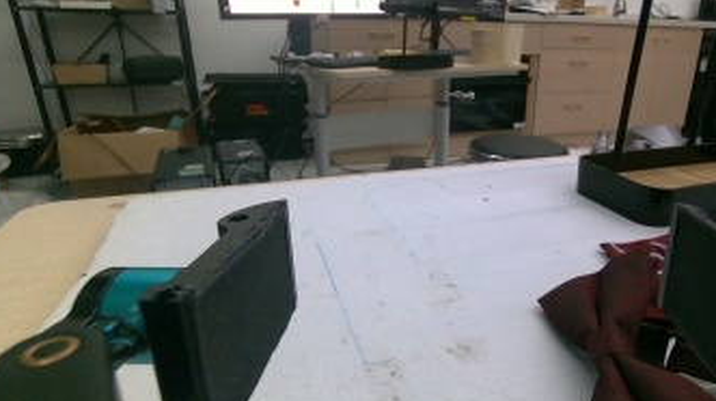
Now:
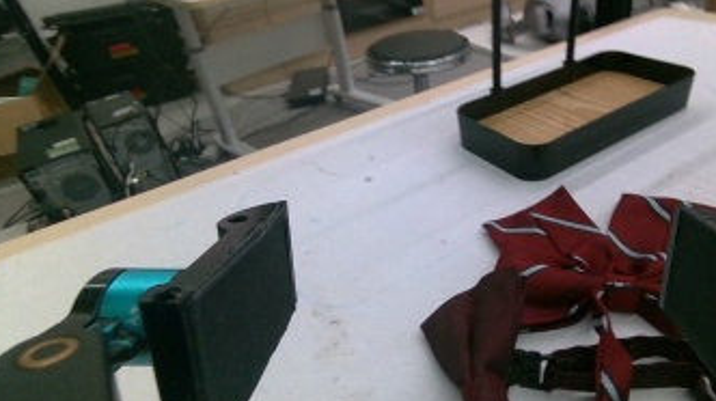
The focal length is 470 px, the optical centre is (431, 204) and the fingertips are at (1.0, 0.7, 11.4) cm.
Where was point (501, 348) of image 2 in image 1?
[633, 309]
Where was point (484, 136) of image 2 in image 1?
[603, 180]
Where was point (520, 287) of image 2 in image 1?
[654, 267]
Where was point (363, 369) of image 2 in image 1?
[477, 323]
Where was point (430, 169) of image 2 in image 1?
[545, 202]
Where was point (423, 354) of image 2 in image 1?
[539, 323]
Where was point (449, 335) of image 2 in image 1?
[572, 300]
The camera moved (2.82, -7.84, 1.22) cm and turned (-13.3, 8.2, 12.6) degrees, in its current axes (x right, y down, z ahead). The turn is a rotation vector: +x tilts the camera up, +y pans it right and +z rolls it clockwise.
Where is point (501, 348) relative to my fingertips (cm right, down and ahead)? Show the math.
In image 1: (633, 309)
Lens distortion: small
With the camera's turn undone = (633, 309) rotated by (13.3, -8.2, -12.6) degrees = (561, 160)
Disparity in y = 160 - 348 = -188 px
Pixels from centre = 160 - 204 = -44 px
Depth = (focal length * move down - pixels from centre * move ahead) / disparity = (470 * (-7.84) - (-44) * 1.22) / (-188) = (-3684.8 - (-53.68)) / (-188) = -3631.12 / (-188) = 19.3 cm
Right of the camera = (x - centre x) * depth / focal length = (501 - 431) * 19.3 / 470 = 2.9 cm
Down from the camera = (y - centre y) * depth / focal length = (348 - 204) * 19.3 / 470 = 5.9 cm
Offset = (right, down, depth) - fingertips = (2.9, 5.9, 19.3) - (1.0, 0.7, 11.4) = (1.9, 5.2, 7.9) cm
Between the fingers? no
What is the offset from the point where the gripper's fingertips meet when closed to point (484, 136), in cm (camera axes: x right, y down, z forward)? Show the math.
In image 1: (603, 180)
Lens distortion: small
With the camera's turn undone = (603, 180) rotated by (13.3, -8.2, -12.6) degrees = (515, 41)
Disparity in y = 41 - 136 = -95 px
Pixels from centre = 41 - 204 = -163 px
Depth = (focal length * move down - pixels from centre * move ahead) / disparity = (470 * (-7.84) - (-163) * 1.22) / (-95) = (-3684.8 - (-198.86)) / (-95) = -3485.94 / (-95) = 36.7 cm
Right of the camera = (x - centre x) * depth / focal length = (484 - 431) * 36.7 / 470 = 4.1 cm
Down from the camera = (y - centre y) * depth / focal length = (136 - 204) * 36.7 / 470 = -5.3 cm
Offset = (right, down, depth) - fingertips = (4.1, -5.3, 36.7) - (1.0, 0.7, 11.4) = (3.1, -6.0, 25.3) cm
Between the fingers? no
